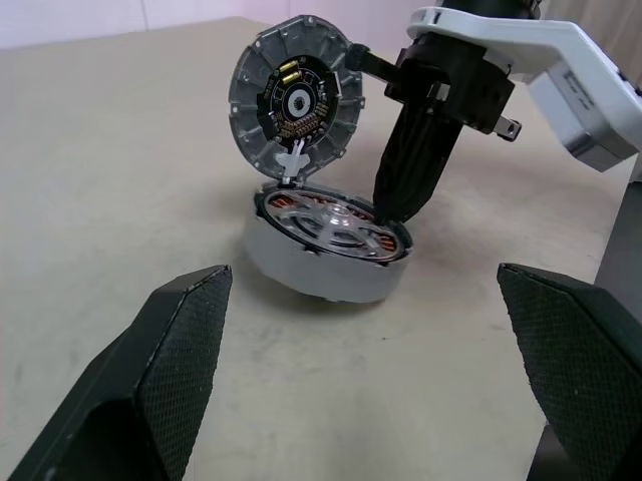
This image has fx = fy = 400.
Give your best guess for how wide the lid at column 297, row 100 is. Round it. Around 0.08 m, I'd say.
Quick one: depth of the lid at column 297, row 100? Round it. Its depth is about 0.22 m.
